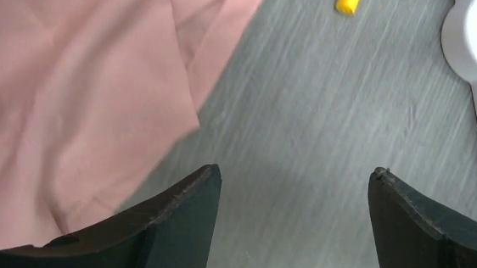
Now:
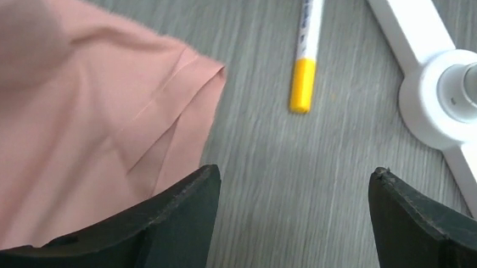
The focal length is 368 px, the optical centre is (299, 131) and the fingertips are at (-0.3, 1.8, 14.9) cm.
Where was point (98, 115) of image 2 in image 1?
out of view
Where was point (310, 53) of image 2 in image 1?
out of view
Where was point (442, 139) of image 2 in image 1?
[475, 70]
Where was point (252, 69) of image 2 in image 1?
out of view
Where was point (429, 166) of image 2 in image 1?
[455, 96]
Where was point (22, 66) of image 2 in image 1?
out of view
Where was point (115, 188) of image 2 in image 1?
[164, 39]
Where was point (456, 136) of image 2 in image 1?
out of view
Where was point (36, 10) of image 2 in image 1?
out of view
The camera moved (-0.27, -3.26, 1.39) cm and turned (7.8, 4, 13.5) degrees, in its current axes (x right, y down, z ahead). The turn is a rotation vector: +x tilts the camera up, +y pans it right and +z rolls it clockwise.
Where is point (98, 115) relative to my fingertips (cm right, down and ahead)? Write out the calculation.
Match in image 1: out of view, so can't triangulate
Estimated depth ~ 19.0 cm
Right of the camera = (x - centre x) * depth / focal length = (98 - 299) * 19.0 / 368 = -10.4 cm
Down from the camera = (y - centre y) * depth / focal length = (115 - 131) * 19.0 / 368 = -0.8 cm
Offset = (right, down, depth) - fingertips = (-10.4, -0.8, 19.0) - (-0.3, 1.8, 14.9) = (-10.1, -2.6, 4.1) cm
Is that point where the fingertips would close? no
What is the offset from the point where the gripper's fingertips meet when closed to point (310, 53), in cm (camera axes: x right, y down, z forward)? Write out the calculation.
Match in image 1: out of view, so can't triangulate
Estimated depth ~ 21.8 cm
Right of the camera = (x - centre x) * depth / focal length = (310 - 299) * 21.8 / 368 = 0.7 cm
Down from the camera = (y - centre y) * depth / focal length = (53 - 131) * 21.8 / 368 = -4.6 cm
Offset = (right, down, depth) - fingertips = (0.7, -4.6, 21.8) - (-0.3, 1.8, 14.9) = (1.0, -6.4, 6.9) cm
Is that point where the fingertips would close? no
